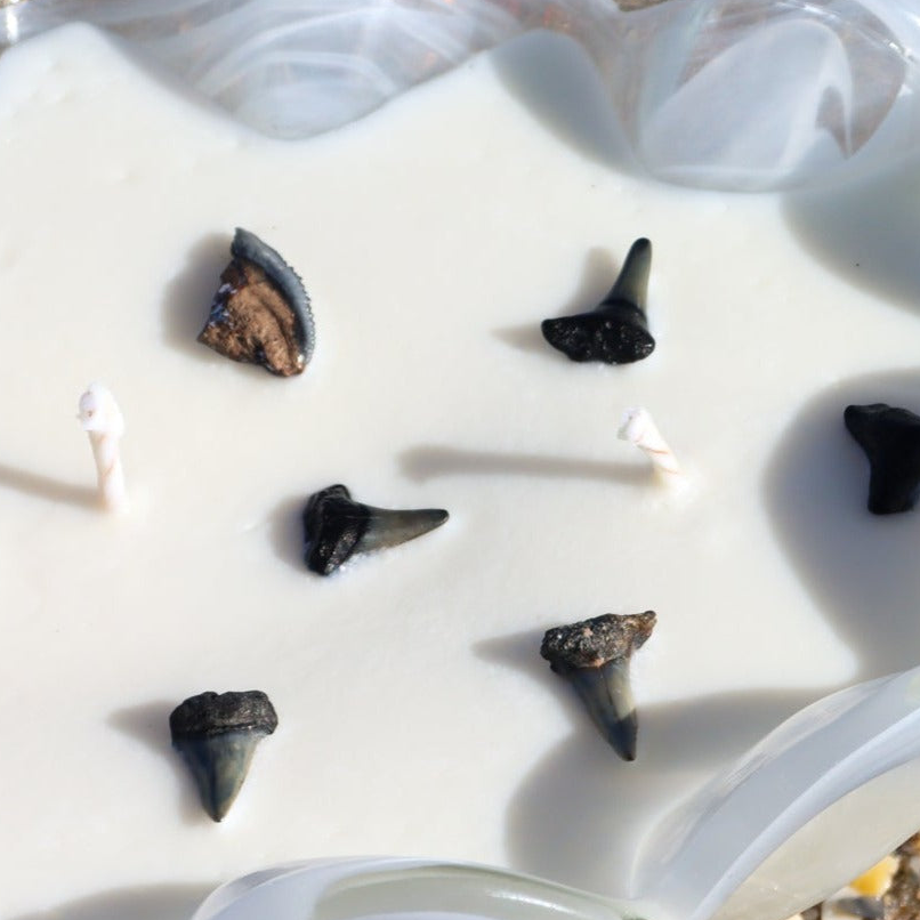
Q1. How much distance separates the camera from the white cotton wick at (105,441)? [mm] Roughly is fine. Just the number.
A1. 308

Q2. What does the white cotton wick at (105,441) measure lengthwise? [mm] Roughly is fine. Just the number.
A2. 13

